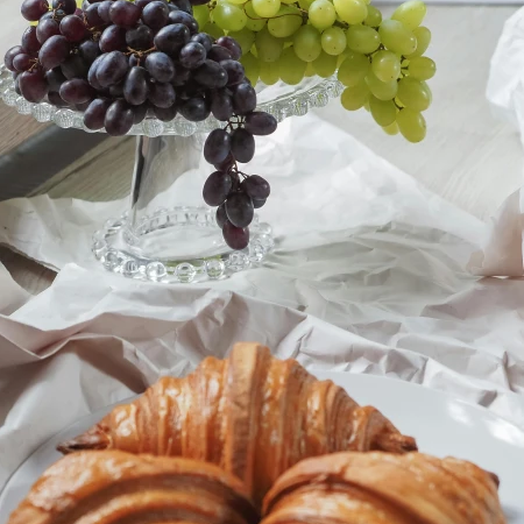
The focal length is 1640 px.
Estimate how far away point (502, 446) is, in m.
0.848
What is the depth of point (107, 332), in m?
0.958
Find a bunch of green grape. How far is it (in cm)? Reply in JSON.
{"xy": [312, 27], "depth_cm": 98.9}
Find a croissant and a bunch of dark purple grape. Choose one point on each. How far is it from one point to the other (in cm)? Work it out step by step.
Croissant: pixel (245, 419), depth ≈ 79.2 cm
Bunch of dark purple grape: pixel (149, 75), depth ≈ 92.4 cm
Offset across the image ≈ 19.1 cm
Depth offset = 92.4 - 79.2 = 13.2 cm
Total distance = √(offset across the image² + depth offset²) = √(19.1² + 13.2²) = 23.2 cm
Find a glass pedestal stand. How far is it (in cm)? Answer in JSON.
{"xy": [177, 190], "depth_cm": 110.9}
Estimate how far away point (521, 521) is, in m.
0.805
